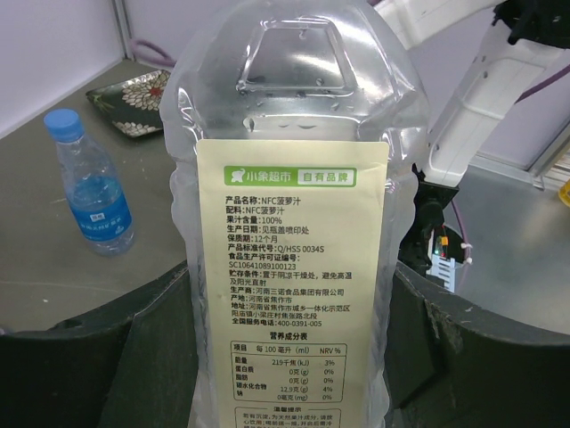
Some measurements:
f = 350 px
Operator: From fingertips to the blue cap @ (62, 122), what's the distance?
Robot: Distance is 328 millimeters.
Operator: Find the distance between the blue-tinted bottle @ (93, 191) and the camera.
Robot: 410 millimeters or so.
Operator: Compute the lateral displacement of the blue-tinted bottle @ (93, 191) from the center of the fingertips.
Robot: Roughly 235 millimeters left.
